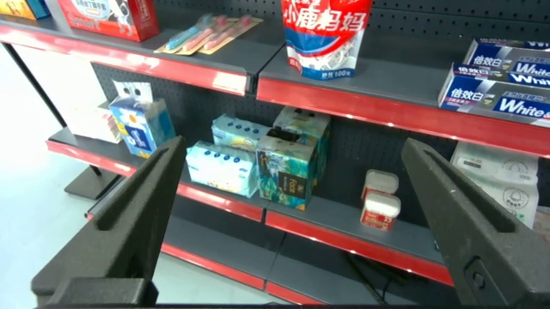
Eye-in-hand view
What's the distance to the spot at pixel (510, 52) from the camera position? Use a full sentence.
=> From the lens, the spot at pixel (510, 52) is about 455 millimetres away.
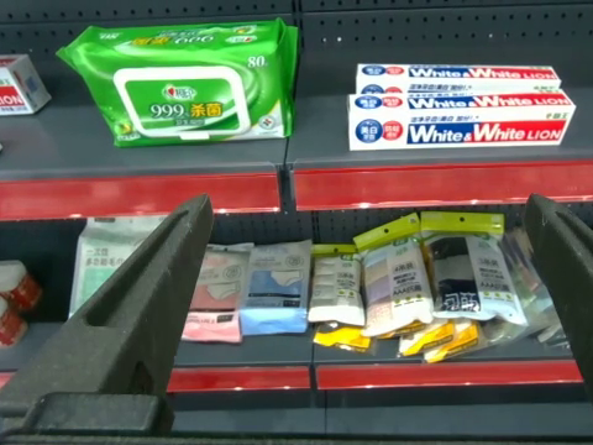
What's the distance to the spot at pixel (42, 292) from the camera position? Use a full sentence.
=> From the lens, the spot at pixel (42, 292) is about 869 millimetres away.
